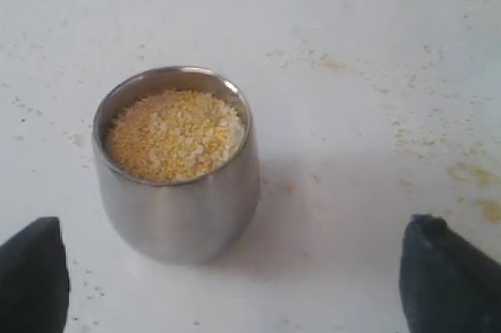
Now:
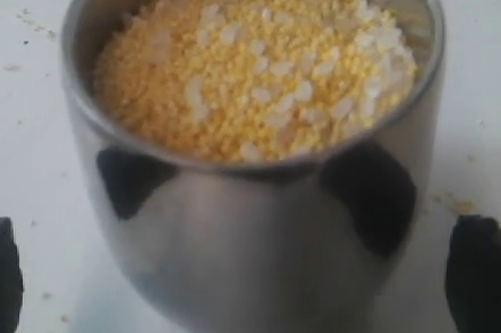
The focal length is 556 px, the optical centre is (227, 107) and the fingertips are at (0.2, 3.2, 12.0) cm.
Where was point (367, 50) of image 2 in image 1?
[225, 128]
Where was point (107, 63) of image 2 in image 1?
[110, 145]
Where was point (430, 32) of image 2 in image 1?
[247, 118]
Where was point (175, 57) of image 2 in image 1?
[141, 139]
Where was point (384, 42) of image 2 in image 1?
[231, 124]
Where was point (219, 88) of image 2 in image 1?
[163, 152]
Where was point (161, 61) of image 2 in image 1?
[135, 142]
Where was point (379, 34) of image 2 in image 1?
[229, 120]
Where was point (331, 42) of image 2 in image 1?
[209, 126]
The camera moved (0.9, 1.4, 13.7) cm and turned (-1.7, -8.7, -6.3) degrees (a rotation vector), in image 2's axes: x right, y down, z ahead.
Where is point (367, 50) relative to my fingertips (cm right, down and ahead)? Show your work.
In image 1: (225, 128)
Lens distortion: small
With the camera's turn undone = (225, 128) rotated by (1.7, 8.7, 6.3) degrees = (308, 116)
Shift in y = 116 − 50 = 66 px
Pixels from centre = 116 − 107 = 9 px
Depth = (focal length × move down − pixels from centre × move ahead) / shift = (556 × 1.4 − 9 × 13.7) / 66 = (778.4 − 123.3) / 66 = 655.1 / 66 = 9.9 cm
Right of the camera = (x − centre x) × depth / focal length = (367 − 227) × 9.9 / 556 = 2.5 cm
Down from the camera = (y − centre y) × depth / focal length = (50 − 107) × 9.9 / 556 = -1.0 cm
Offset = (right, down, depth) − fingertips = (2.5, -1.0, 9.9) − (0.2, 3.2, 12.0) = (2.3, -4.2, -2.1) cm
Between the fingers? no
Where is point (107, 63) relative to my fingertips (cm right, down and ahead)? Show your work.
In image 1: (110, 145)
Lens distortion: small
With the camera's turn undone = (110, 145) rotated by (1.7, 8.7, 6.3) degrees = (194, 120)
Shift in x = 194 − 107 = 87 px
Pixels from centre = 194 − 227 = -33 px
Depth = (focal length × move right − pixels from centre × move ahead) / shift = (556 × 0.9 − (-33) × 13.7) / 87 = (500.4 − (-452.1)) / 87 = 952.5 / 87 = 10.9 cm
Right of the camera = (x − centre x) × depth / focal length = (107 − 227) × 10.9 / 556 = -2.4 cm
Down from the camera = (y − centre y) × depth / focal length = (63 − 107) × 10.9 / 556 = -0.9 cm
Offset = (right, down, depth) − fingertips = (-2.4, -0.9, 10.9) − (0.2, 3.2, 12.0) = (-2.6, -4.1, -1.1) cm
Between the fingers? no
